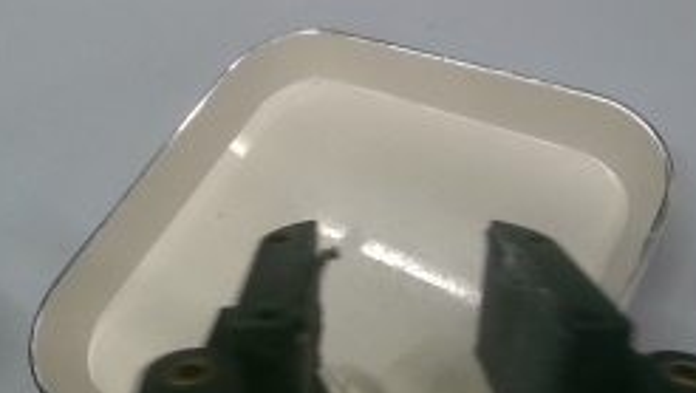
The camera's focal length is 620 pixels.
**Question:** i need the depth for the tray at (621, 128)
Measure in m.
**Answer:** 0.175 m

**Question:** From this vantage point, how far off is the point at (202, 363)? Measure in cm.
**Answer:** 7.2 cm

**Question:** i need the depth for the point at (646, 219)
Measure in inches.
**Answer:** 6.2 in

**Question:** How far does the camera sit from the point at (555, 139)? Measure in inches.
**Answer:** 7.5 in

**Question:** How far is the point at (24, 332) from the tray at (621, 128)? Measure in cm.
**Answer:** 20.1 cm

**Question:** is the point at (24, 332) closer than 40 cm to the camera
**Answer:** yes

